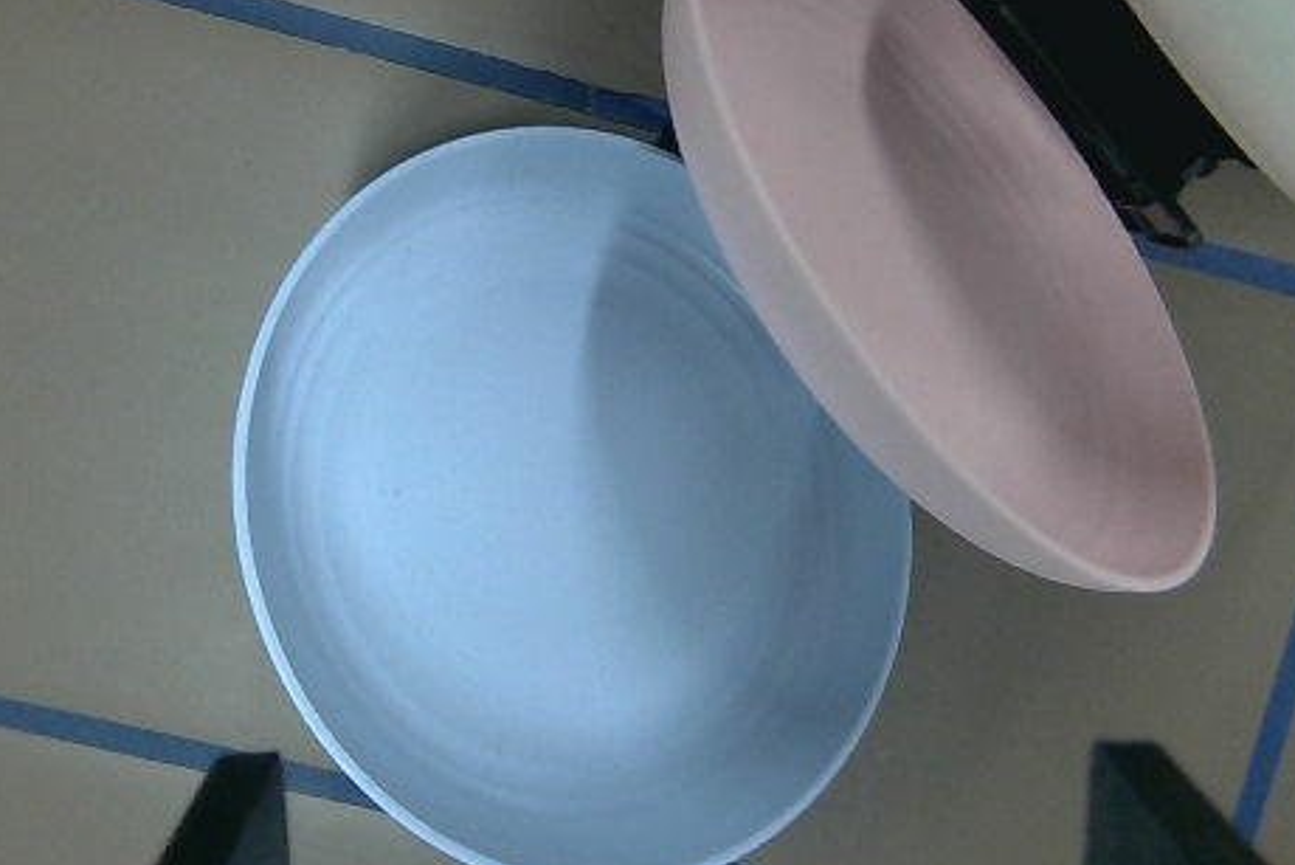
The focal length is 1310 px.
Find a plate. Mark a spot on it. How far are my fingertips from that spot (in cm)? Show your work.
Where the fingertips would meet: pixel (677, 778), depth ~ 16.0 cm
Plate: pixel (578, 564), depth ~ 38.0 cm
Ahead = object depth - fingertip depth = 38.0 - 16.0 = 22.0 cm
Right of the fingertips ~ -1.2 cm
Down from the fingertips ~ 1.7 cm
Straight-line distance = sqrt(ahead**2 + right**2 + down**2) = sqrt(22.0**2 + (-1.2)**2 + 1.7**2) = 22.1 cm
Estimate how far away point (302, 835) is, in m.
0.432
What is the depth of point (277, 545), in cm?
33.3
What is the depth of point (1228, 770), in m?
0.444
